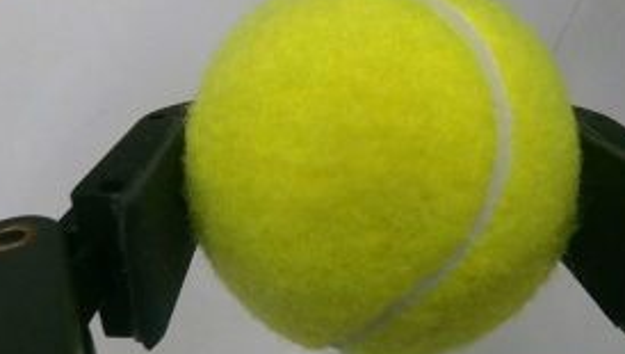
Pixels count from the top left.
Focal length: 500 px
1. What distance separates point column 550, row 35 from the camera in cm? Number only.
27.9
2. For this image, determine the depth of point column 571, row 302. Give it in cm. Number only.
21.7
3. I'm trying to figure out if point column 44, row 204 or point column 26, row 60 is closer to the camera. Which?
point column 44, row 204
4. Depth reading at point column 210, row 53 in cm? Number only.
28.2
